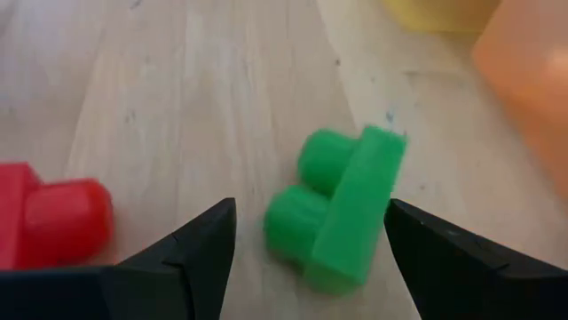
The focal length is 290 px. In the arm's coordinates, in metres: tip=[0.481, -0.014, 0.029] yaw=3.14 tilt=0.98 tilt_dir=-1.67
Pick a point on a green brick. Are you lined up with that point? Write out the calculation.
Green brick: at (333, 209)
Where the gripper would land if lowered vertically: (313, 210)
Error right in the image ≈ 0.004 m
Error up in the image ≈ -0.004 m
Image right, in the arm's axes = (cos(yaw), sin(yaw)) = (cos(3.14), sin(3.14)) = (-1.000, 0.002)
Image up, in the arm's axes = (-sin(yaw), cos(yaw)) = (-0.002, -1.000)
Move = error right * image right + error up * image up = 0.004 * (-1.000, 0.002) + (-0.004) * (-0.002, -1.000) = (-0.004, 0.004) m
New position = tip + move = (0.481, -0.014) + (-0.004, 0.004) = (0.477, -0.010) m
Length of the move = sqrt((-0.004)^2 + 0.004^2) = 0.006 m
Lined up (within 0.02 m)? 0.006 < 0.02, so yes
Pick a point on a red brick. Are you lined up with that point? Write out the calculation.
Red brick: at (53, 221)
Where the gripper would land if lowered vertically: (313, 210)
Error right in the image ≈ -0.083 m
Error up in the image ≈ -0.013 m
Image right, in the arm's axes = (cos(yaw), sin(yaw)) = (cos(3.14), sin(3.14)) = (-1.000, 0.002)
Image up, in the arm's axes = (-sin(yaw), cos(yaw)) = (-0.002, -1.000)
Move = error right * image right + error up * image up = -0.083 * (-1.000, 0.002) + (-0.013) * (-0.002, -1.000) = (0.083, 0.013) m
New position = tip + move = (0.481, -0.014) + (0.083, 0.013) = (0.564, -0.001) m
Length of the move = sqrt(0.083^2 + 0.013^2) = 0.084 m
Lined up (within 0.02 m)? 0.084 >= 0.02, so no
